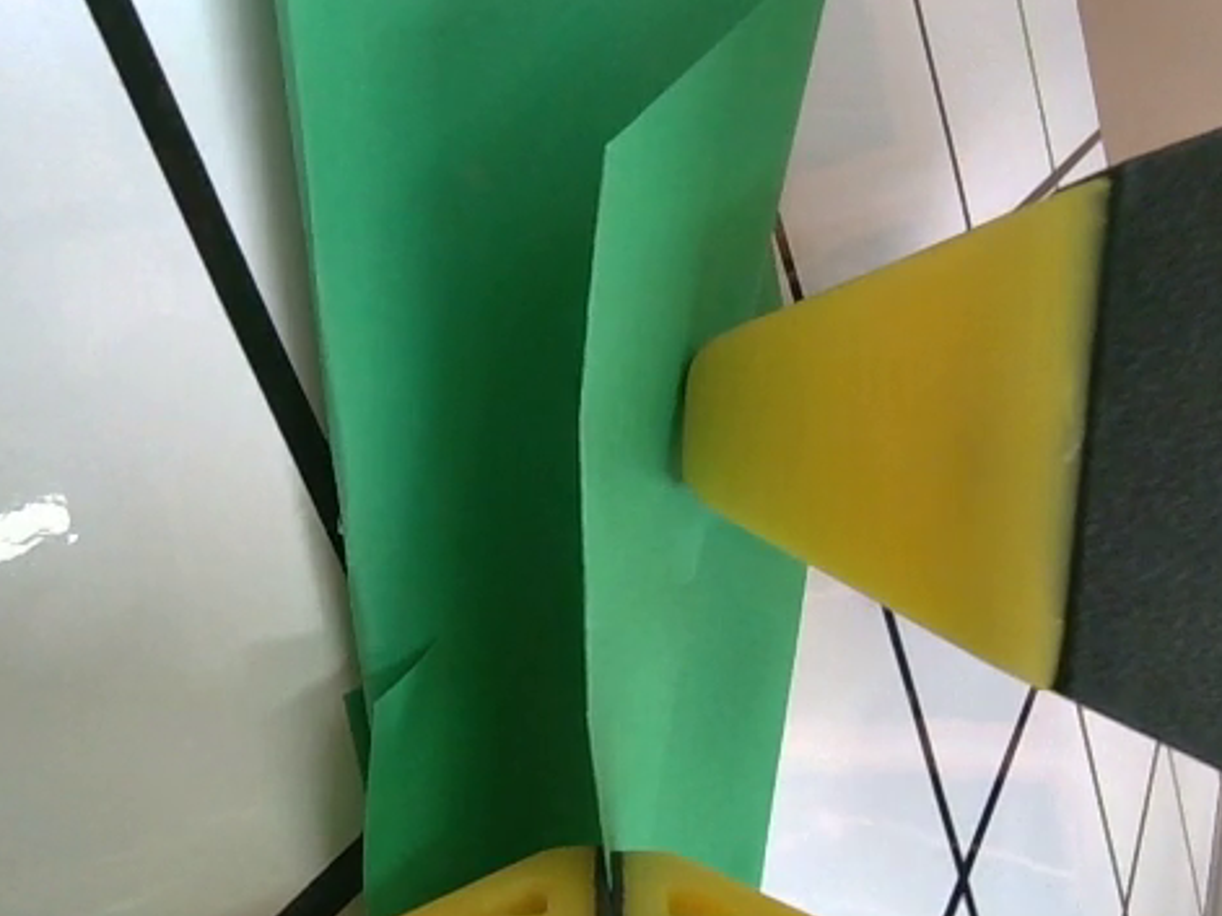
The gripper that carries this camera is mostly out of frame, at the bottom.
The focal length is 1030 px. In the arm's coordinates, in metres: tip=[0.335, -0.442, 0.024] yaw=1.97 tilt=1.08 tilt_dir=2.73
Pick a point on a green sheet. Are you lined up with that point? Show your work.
Green sheet: at (470, 42)
Spot straight below the gripper: (505, 891)
Offset right in the picture ~ -0.016 m
Offset up in the picture ~ 0.081 m
Picture right, in the arm's axes = (cos(yaw), sin(yaw)) = (cos(1.97), sin(1.97)) = (-0.389, 0.921)
Picture up, in the arm's axes = (-sin(yaw), cos(yaw)) = (-0.921, -0.389)
Move = offset right * picture right + offset up * picture up = -0.016 * (-0.389, 0.921) + 0.081 * (-0.921, -0.389) = (-0.068, -0.046) m
New position = tip + move = (0.335, -0.442) + (-0.068, -0.046) = (0.267, -0.488) m
Length of the move = sqrt((-0.068)**2 + (-0.046)**2) = 0.082 m
Lined up (within 0.02 m)? 0.082 >= 0.02, so no
